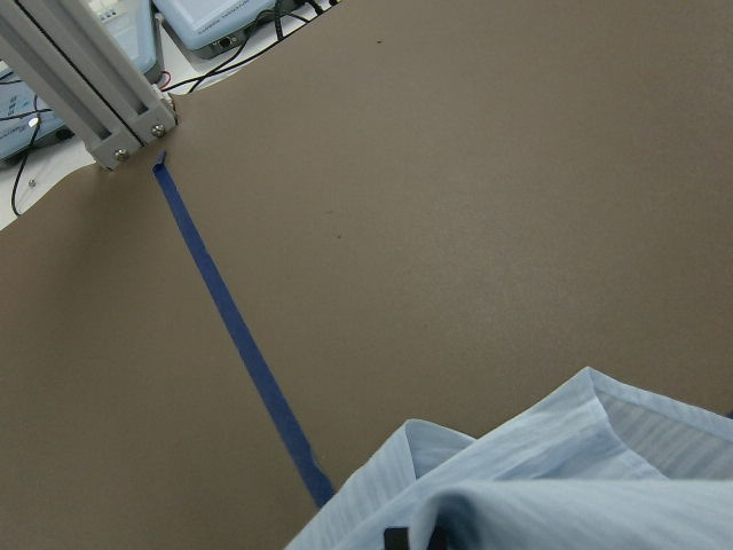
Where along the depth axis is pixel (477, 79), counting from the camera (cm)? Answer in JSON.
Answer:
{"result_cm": 33.6}
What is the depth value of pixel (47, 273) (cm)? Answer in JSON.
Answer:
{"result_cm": 37.2}
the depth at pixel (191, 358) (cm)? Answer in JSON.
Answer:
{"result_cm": 28.8}
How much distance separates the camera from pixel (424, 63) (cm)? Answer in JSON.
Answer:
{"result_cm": 36.3}
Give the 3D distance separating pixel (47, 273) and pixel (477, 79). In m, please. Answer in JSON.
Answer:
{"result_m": 0.321}
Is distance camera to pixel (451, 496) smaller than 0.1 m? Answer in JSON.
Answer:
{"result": false}
